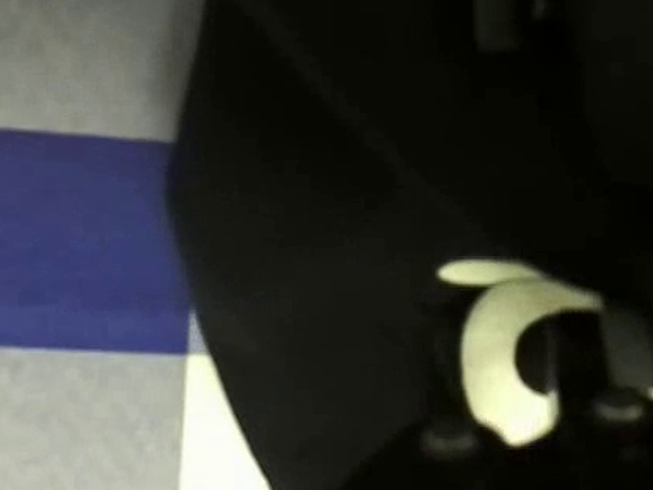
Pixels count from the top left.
| the spot at pixel (165, 165) observed depth | 20.1 cm |
| nearer the camera, the spot at pixel (532, 324) or the spot at pixel (55, 18) | the spot at pixel (532, 324) |
| the spot at pixel (245, 250) camera distance | 19.9 cm |
| real distance the spot at pixel (600, 58) to the spot at pixel (532, 324) | 3.8 cm |
| more distant: the spot at pixel (600, 58) or the spot at pixel (54, 68) | the spot at pixel (54, 68) |
